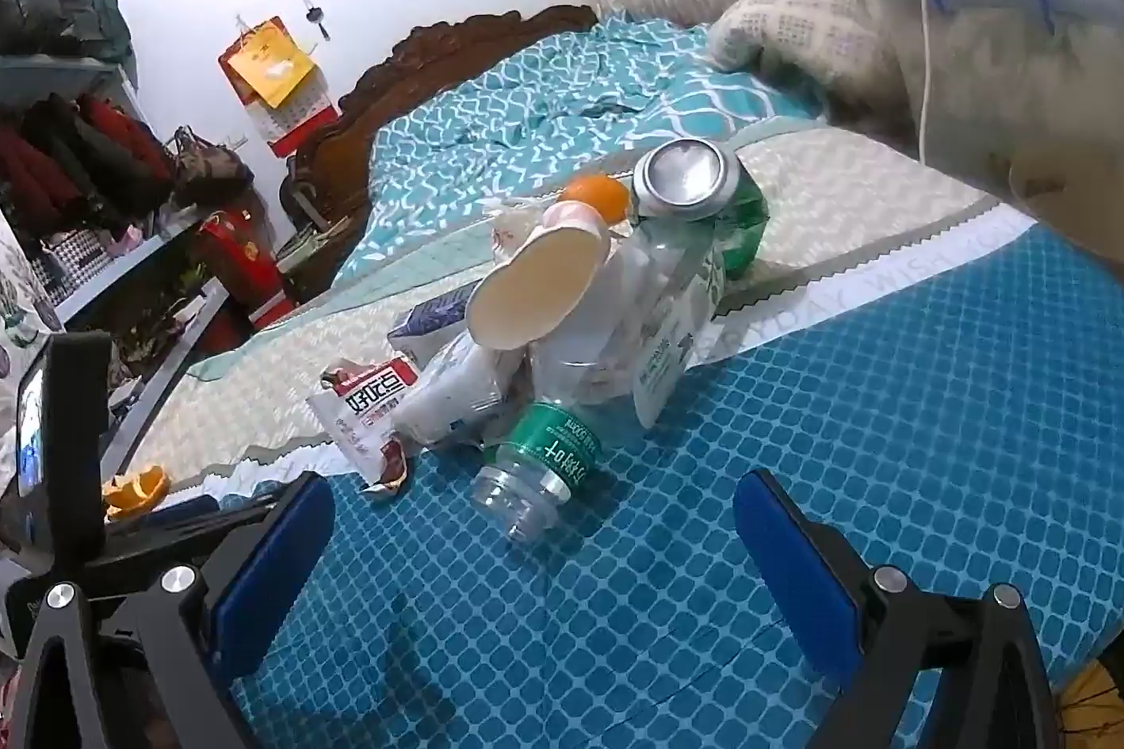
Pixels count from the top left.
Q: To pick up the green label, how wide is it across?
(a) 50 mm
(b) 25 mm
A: (b) 25 mm
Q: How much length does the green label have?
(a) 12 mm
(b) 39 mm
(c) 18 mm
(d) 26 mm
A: (b) 39 mm
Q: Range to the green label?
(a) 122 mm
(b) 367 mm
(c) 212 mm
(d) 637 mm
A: (c) 212 mm
